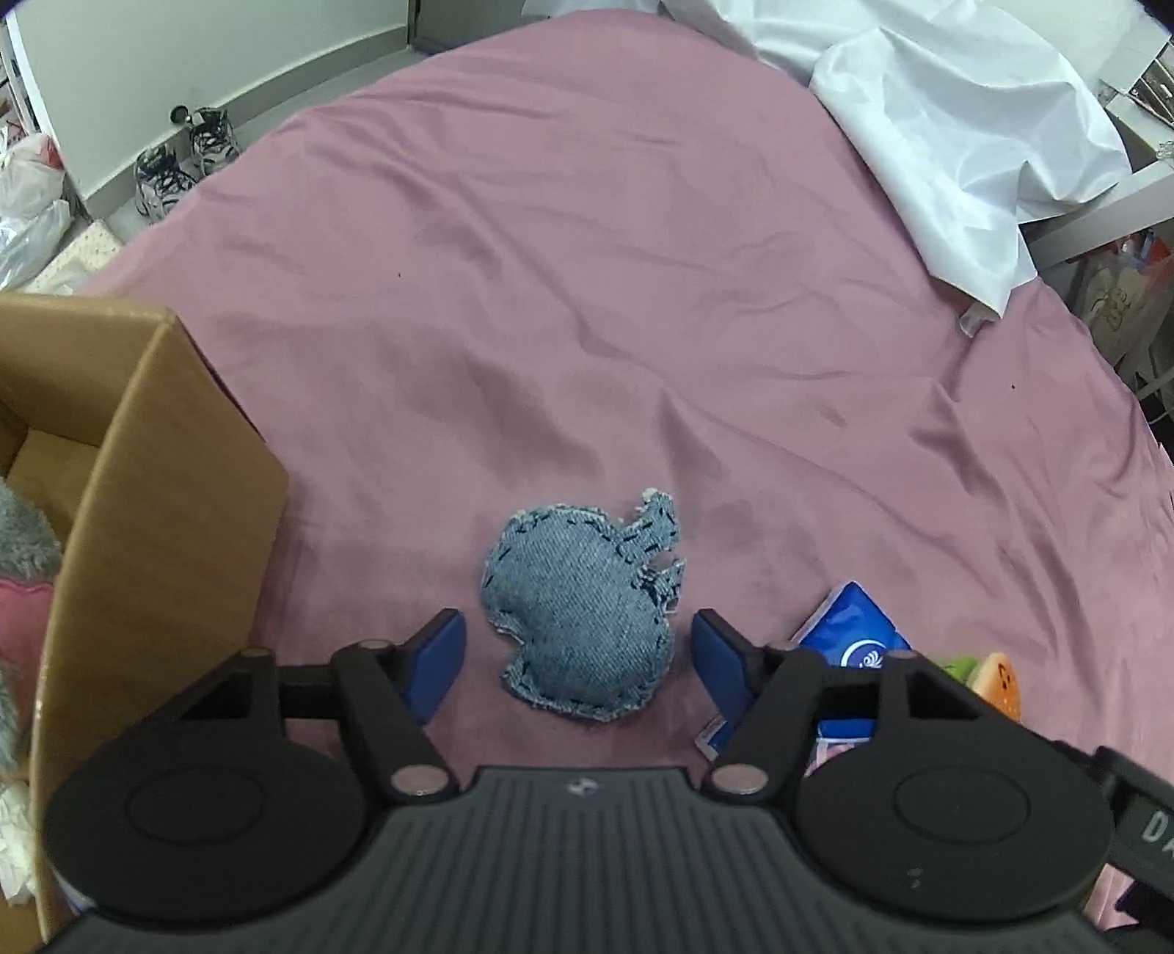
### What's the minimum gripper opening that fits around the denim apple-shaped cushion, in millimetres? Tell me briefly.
Around 56 mm, I'd say.

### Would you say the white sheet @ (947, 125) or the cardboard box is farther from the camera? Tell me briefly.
The more distant is the white sheet.

